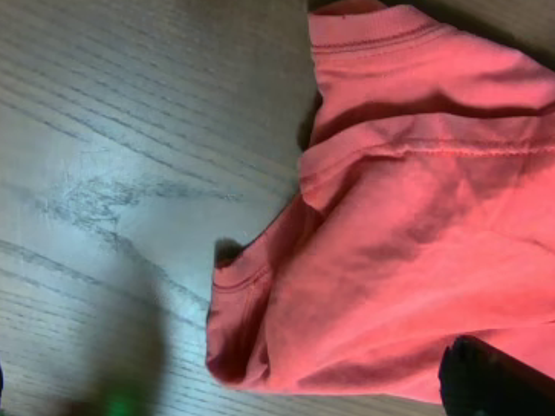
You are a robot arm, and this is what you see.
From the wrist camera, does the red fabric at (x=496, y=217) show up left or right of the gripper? Right.
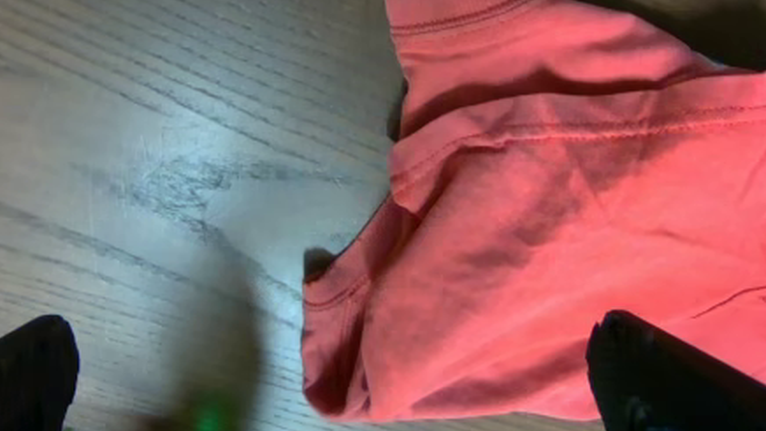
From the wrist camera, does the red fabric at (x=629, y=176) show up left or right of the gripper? Right.
